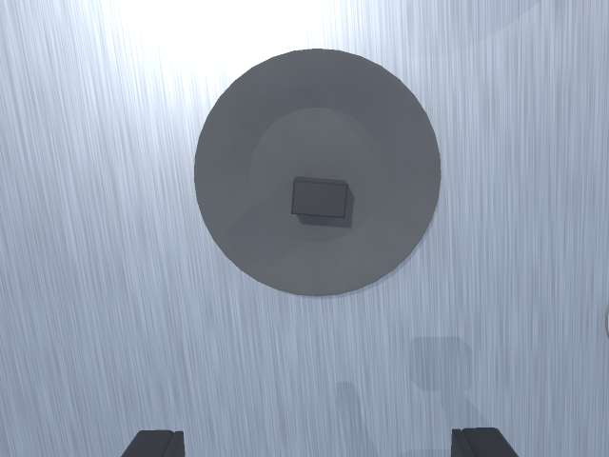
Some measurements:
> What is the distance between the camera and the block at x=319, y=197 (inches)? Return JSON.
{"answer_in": 14.0}
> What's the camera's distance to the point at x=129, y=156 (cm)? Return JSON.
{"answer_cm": 39.2}
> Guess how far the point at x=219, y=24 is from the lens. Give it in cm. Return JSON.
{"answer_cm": 37.1}
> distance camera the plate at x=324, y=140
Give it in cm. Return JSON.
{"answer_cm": 38.2}
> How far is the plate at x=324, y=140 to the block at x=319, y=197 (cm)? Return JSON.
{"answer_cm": 5.4}
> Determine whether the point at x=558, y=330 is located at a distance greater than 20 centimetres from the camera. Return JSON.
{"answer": true}
